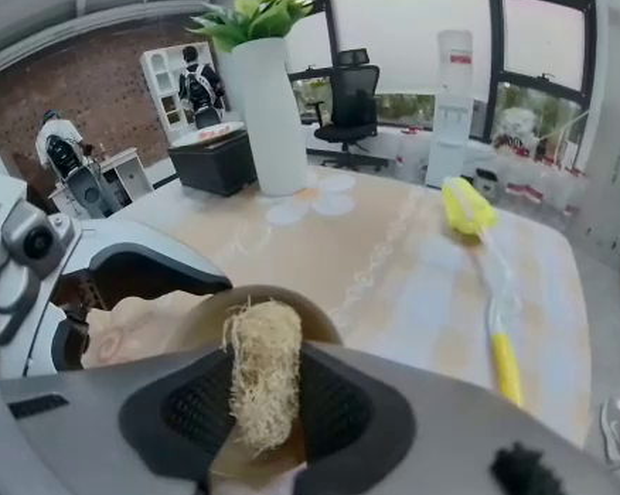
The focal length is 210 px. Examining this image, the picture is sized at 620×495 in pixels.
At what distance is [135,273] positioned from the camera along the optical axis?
0.124m

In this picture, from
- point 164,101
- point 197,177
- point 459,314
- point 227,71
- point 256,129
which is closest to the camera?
point 459,314

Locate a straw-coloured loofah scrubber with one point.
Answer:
(261, 369)

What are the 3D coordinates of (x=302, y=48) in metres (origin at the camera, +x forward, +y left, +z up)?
(2.165, 0.003, 2.597)

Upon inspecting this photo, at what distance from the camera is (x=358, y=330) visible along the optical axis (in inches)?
6.72

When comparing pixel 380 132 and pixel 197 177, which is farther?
pixel 380 132

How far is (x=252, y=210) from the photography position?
1.066ft

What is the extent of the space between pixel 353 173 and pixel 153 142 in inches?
134.79

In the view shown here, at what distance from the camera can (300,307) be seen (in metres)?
0.136

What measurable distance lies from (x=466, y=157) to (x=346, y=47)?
1.787 m

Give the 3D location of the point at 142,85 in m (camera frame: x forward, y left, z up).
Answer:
(1.923, 2.247, 2.271)

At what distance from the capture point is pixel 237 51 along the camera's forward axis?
0.211 meters

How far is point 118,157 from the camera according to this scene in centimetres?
178.4

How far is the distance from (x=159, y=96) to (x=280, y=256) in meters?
3.313

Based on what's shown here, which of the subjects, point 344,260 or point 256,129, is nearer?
point 344,260

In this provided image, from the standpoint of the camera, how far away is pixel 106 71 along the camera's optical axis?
1.467m

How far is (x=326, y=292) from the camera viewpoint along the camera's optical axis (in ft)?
0.660

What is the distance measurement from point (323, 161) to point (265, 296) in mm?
2541
